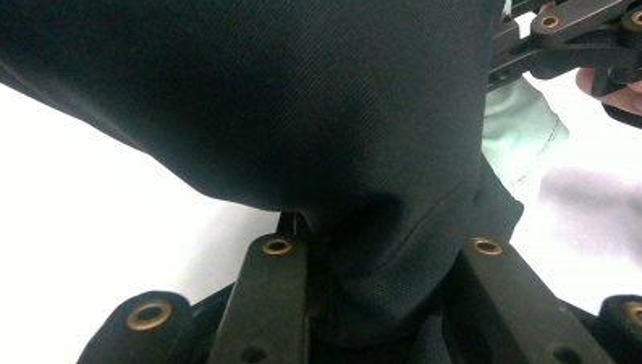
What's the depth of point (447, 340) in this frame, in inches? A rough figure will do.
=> approx. 3 in
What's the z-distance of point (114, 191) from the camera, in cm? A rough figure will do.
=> approx. 24 cm
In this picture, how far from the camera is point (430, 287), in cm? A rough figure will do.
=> approx. 7 cm
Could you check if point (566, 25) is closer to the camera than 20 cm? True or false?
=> true
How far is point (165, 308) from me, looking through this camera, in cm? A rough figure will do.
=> approx. 6 cm
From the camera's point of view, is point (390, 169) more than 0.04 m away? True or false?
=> true
